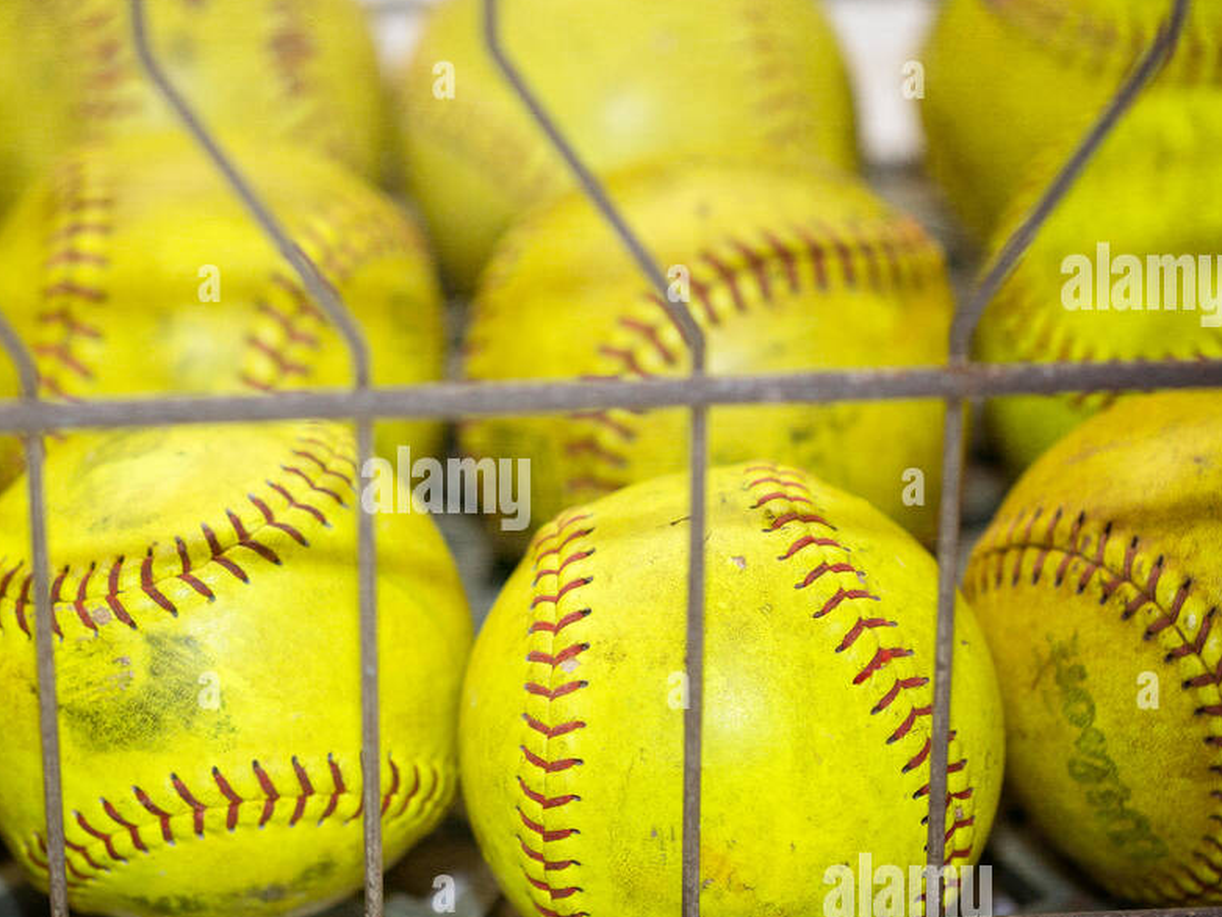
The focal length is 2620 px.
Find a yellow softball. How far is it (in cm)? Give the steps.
Pixel: (762, 728)
Endpoints: (465, 789), (989, 664)
Size in the image = sqrt((989 - 465)**2 + (789 - 664)**2) = 539 px
Physical size ~ 9.6 cm
Depth = focal length * physical size / size in the image = 2620 * 9.6 / 539 = 46.7 cm
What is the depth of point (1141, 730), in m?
0.485
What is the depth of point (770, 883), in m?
0.457
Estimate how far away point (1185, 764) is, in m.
0.482
